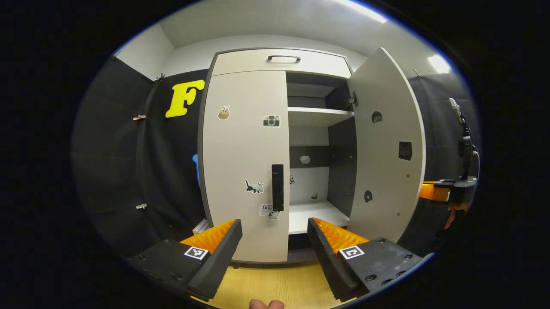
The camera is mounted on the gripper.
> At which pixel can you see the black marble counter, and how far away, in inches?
Not visible
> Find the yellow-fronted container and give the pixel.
Not in the image
